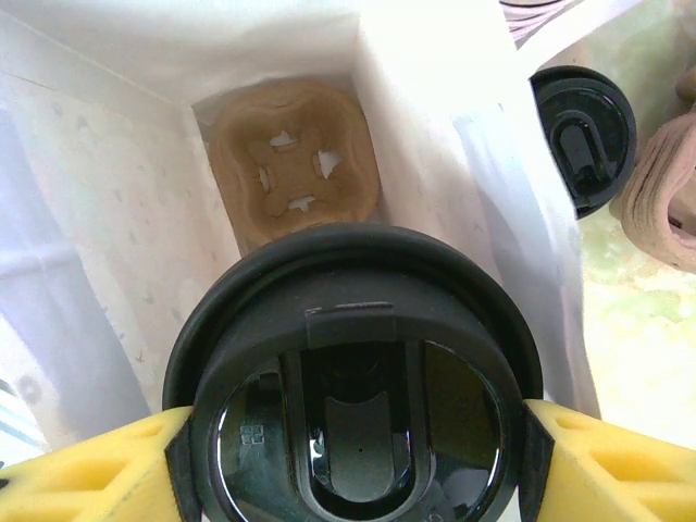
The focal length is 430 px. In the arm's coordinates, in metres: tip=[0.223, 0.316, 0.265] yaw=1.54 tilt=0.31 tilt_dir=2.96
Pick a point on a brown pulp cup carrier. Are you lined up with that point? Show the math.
Brown pulp cup carrier: pixel (262, 176)
Where the gripper would land: (359, 427)
Offset right in the image: about -0.057 m
Offset up in the image: about 0.072 m
Image right, in the arm's axes = (cos(yaw), sin(yaw)) = (cos(1.54), sin(1.54)) = (0.031, 1.000)
Image up, in the arm's axes = (-sin(yaw), cos(yaw)) = (-1.000, 0.031)
Move = offset right * image right + offset up * image up = -0.057 * (0.031, 1.000) + 0.072 * (-1.000, 0.031) = (-0.074, -0.055) m
New position = tip + move = (0.223, 0.316) + (-0.074, -0.055) = (0.149, 0.261) m
Distance to move = sqrt((-0.074)^2 + (-0.055)^2) = 0.092 m
Lined up (within 0.02 m)? 0.092 >= 0.02, so no
